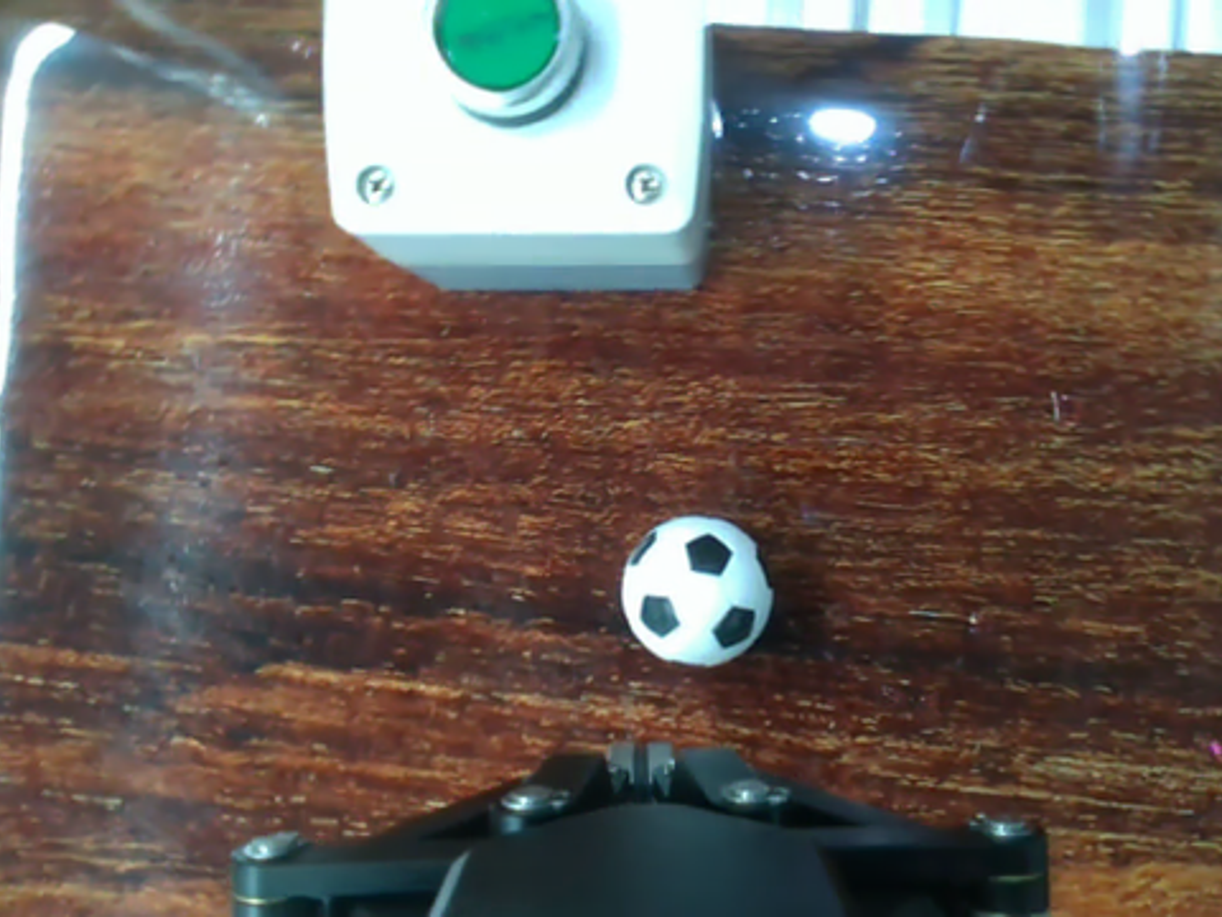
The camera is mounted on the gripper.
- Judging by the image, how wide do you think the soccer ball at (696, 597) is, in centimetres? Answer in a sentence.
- A gripper closing on the soccer ball at (696, 597) needs an opening of about 3.3 centimetres.
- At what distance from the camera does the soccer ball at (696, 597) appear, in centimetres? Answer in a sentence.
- The soccer ball at (696, 597) has a depth from the camera of 25.9 centimetres.
